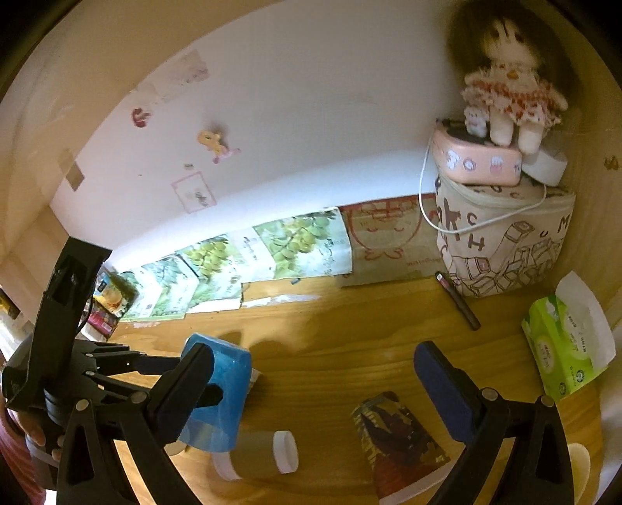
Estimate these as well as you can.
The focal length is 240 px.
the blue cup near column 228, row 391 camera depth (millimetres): 172
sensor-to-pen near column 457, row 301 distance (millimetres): 296
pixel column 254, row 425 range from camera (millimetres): 270
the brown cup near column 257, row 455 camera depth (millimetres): 193
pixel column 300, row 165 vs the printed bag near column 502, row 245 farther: pixel column 300, row 165
